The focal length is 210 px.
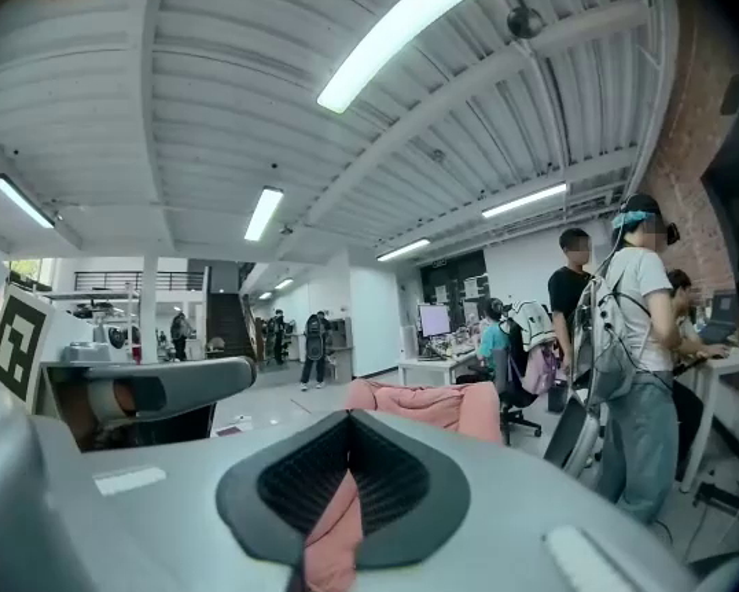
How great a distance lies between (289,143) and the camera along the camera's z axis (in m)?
1.73

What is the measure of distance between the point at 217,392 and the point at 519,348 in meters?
1.84

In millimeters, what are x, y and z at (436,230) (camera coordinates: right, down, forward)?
(1212, -1199, 3656)

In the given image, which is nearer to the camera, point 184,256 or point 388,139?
point 388,139

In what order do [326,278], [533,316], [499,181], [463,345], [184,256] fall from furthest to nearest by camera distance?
[326,278], [184,256], [499,181], [463,345], [533,316]

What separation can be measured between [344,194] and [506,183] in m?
2.33

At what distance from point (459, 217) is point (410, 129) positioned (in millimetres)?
2097

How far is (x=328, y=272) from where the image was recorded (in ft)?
15.08

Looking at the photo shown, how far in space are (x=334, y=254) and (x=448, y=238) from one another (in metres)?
2.43

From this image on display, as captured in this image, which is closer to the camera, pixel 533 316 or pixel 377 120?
pixel 533 316

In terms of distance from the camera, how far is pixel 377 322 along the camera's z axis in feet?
14.07

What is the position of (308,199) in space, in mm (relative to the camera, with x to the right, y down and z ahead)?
(-837, -1365, 2720)

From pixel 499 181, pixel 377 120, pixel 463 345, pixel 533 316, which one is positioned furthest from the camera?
pixel 499 181

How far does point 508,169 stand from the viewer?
2297mm

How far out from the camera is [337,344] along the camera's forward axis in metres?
3.99

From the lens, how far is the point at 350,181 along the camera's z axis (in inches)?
88.19

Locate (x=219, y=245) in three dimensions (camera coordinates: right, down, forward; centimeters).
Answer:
(-286.0, -102.7, 337.3)

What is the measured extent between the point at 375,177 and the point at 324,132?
0.90m

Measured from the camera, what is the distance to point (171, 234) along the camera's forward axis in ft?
8.08

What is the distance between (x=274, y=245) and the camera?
3.89 meters

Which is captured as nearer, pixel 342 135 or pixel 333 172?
pixel 342 135

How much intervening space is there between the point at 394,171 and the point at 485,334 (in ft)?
6.81

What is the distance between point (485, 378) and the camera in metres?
1.68
